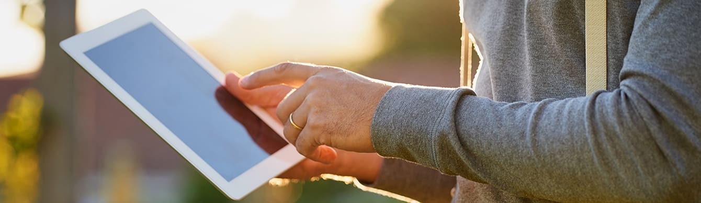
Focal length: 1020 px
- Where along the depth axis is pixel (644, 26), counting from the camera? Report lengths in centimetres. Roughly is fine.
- 81 centimetres
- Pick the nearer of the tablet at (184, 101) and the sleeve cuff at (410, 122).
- The sleeve cuff
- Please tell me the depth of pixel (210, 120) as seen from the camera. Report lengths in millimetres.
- 1065 millimetres
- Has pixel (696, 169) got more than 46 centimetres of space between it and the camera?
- Yes
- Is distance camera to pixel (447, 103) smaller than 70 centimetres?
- No
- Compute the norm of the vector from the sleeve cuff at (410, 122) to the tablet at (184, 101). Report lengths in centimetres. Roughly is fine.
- 30 centimetres
